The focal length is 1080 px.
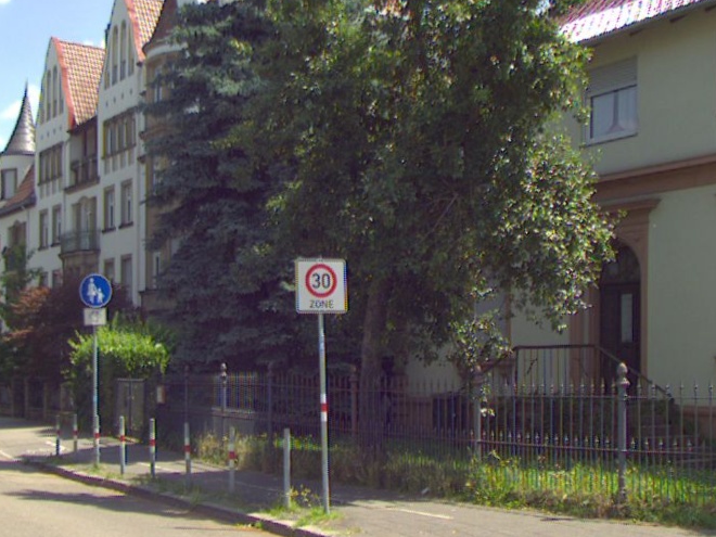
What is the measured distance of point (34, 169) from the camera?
56594 mm

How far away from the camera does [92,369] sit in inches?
1163

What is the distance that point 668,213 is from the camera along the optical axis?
63.1 feet

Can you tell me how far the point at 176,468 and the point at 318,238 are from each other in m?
4.73

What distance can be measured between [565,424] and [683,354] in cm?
249

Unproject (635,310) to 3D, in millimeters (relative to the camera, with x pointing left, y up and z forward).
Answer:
(-4917, -768, 20279)

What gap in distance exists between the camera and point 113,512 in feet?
41.5

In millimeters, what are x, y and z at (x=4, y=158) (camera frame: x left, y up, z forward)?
(20397, 6178, 61080)

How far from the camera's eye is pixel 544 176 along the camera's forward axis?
49.9 ft

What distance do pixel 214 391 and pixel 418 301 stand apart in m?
7.46

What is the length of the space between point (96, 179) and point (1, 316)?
7.98 meters

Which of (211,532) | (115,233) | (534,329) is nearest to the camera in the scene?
(211,532)

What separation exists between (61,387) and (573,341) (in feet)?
70.2

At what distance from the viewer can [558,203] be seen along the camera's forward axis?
15131mm

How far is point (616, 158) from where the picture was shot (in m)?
20.1

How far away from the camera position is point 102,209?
49.6 m

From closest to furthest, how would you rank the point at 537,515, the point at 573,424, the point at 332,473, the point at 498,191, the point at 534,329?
the point at 537,515
the point at 498,191
the point at 332,473
the point at 573,424
the point at 534,329

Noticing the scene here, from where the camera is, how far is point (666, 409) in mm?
18753

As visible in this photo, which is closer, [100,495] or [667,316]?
[100,495]

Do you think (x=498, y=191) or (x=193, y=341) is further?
(x=193, y=341)

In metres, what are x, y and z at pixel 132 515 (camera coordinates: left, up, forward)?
(2.69, -2.84, 12.50)

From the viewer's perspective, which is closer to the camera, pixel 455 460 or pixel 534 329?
pixel 455 460

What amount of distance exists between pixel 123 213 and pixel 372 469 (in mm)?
34877
